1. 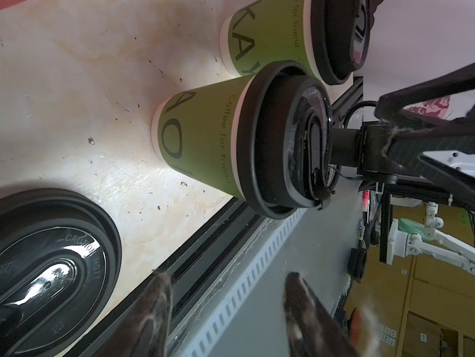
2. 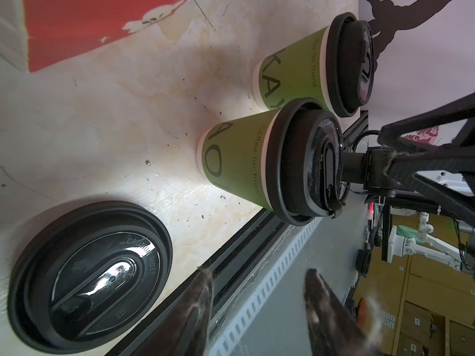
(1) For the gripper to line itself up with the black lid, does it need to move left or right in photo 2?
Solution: left
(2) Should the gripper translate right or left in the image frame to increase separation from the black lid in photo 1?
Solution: right
